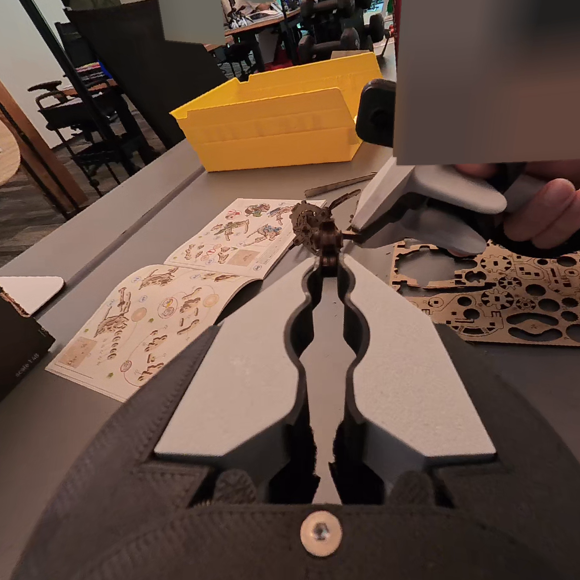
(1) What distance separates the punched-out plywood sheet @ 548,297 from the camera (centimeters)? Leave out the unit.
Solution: 23.0
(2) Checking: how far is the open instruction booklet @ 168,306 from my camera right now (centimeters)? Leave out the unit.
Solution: 33.3
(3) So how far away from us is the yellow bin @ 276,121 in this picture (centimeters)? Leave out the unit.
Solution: 50.6
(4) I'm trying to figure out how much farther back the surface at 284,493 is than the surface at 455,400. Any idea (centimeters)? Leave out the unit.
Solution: 12.3
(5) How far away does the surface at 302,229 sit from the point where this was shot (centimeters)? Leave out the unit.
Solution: 33.0
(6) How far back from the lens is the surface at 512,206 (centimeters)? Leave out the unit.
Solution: 18.8
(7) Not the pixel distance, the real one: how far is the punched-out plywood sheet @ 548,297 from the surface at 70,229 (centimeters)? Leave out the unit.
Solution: 63.8
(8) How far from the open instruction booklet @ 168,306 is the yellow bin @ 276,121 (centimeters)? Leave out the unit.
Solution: 32.2
